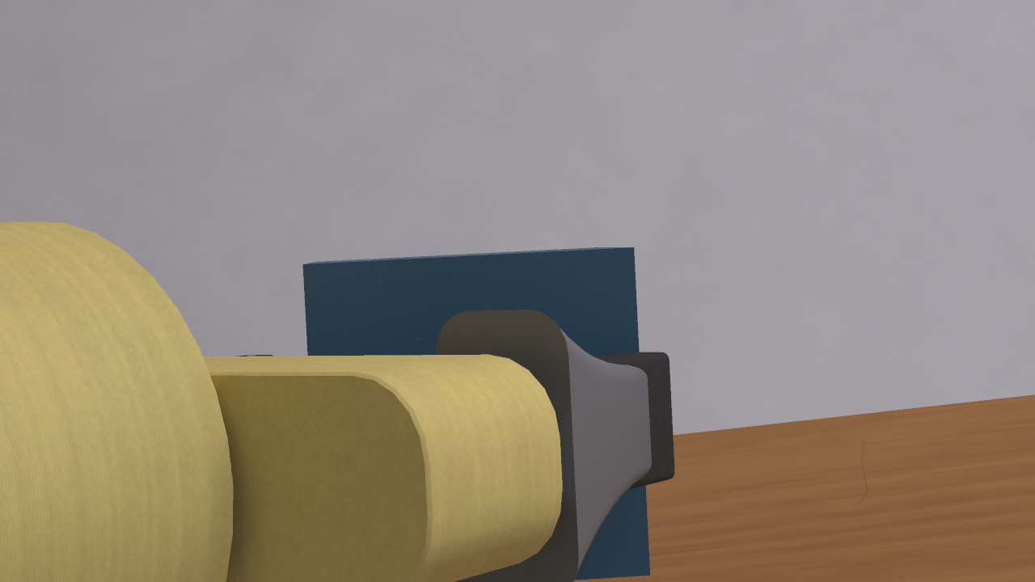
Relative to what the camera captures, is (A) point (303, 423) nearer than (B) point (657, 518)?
Yes

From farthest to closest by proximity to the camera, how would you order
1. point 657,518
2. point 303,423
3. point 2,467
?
1. point 657,518
2. point 303,423
3. point 2,467

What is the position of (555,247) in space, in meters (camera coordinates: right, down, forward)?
(0.025, -0.029, 1.255)

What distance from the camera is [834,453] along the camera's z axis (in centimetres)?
47.1

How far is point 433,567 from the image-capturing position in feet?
0.75

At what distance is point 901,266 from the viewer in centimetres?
124.9

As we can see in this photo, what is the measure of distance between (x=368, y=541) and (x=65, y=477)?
0.04 metres

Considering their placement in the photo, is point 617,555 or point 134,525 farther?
point 617,555

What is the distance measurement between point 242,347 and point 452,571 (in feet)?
3.29

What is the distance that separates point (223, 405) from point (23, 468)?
36 mm

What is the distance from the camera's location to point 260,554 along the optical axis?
0.24 m

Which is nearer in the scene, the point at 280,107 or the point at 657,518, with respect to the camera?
the point at 657,518

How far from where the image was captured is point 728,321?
1231mm

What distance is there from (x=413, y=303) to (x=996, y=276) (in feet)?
3.26

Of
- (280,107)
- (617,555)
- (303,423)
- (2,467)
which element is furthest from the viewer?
(280,107)

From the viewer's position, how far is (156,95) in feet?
4.29

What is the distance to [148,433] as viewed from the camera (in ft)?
0.76

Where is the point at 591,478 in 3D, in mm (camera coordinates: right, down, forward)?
(10, 26, 263)

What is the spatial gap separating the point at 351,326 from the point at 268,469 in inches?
2.78

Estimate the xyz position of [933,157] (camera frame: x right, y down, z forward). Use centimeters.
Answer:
(28.2, -9.1, 128.6)

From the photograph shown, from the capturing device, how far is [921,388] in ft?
3.97

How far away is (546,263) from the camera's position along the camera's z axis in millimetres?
311
